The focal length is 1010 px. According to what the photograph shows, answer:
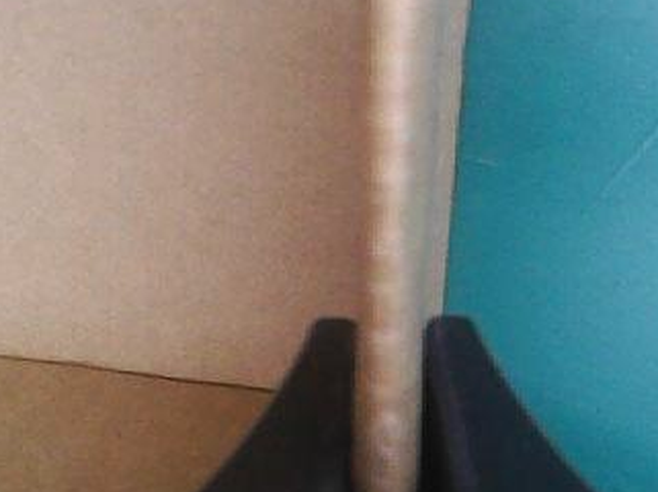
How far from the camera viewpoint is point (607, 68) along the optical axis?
6.52 inches

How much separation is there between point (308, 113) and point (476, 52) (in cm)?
3.2

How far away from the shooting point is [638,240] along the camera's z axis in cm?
17.6

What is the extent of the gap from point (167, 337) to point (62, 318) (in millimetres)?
21

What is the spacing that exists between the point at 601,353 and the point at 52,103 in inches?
4.34

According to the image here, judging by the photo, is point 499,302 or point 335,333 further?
point 499,302

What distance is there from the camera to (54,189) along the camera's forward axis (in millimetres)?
195

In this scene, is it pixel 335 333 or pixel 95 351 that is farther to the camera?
pixel 95 351

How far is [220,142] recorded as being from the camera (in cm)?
18.5

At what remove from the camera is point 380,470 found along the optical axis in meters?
0.099

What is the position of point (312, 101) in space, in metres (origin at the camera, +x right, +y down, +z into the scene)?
(-0.003, -0.026, 0.178)

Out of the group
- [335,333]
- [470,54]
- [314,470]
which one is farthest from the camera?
[470,54]

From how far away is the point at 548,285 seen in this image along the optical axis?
0.183m

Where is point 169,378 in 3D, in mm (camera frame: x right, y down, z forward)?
(-31, 26, 206)

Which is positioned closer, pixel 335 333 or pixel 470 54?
pixel 335 333

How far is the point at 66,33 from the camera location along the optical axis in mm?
182

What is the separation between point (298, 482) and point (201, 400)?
0.118 meters

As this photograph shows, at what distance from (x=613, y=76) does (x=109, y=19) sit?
89 mm

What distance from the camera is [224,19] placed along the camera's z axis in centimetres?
17.6

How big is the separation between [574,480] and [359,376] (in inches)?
0.96

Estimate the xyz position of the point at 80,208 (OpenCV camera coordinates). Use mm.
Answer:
(-47, -7, 195)

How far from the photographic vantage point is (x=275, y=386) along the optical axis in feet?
0.661

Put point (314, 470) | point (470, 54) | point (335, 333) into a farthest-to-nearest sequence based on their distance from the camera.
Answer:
point (470, 54)
point (335, 333)
point (314, 470)
